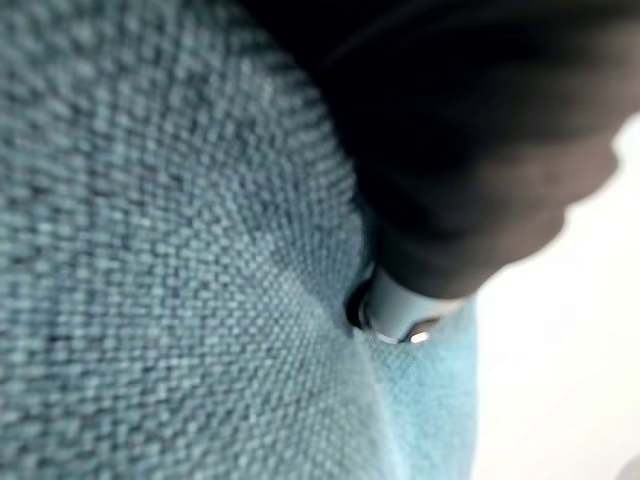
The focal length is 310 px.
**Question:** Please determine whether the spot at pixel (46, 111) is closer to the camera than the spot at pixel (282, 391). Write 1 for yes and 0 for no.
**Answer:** 1

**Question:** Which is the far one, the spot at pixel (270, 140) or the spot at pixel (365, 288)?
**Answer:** spot at pixel (365, 288)

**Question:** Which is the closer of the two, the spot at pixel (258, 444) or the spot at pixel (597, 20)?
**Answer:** spot at pixel (597, 20)

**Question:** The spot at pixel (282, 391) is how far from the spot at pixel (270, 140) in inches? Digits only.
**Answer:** 2.2

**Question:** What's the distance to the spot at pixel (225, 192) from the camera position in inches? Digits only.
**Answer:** 2.5

